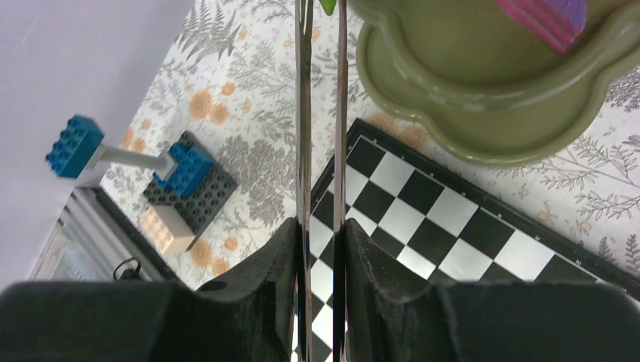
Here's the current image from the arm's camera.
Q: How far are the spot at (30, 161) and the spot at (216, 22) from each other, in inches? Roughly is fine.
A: approximately 14 in
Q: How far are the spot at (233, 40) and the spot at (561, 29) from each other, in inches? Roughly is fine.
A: approximately 16 in
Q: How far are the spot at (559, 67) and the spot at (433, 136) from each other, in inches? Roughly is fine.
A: approximately 6 in
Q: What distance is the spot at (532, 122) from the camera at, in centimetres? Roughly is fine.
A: approximately 31 cm
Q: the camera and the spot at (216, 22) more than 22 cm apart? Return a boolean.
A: true
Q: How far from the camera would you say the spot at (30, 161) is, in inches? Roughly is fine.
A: approximately 20 in
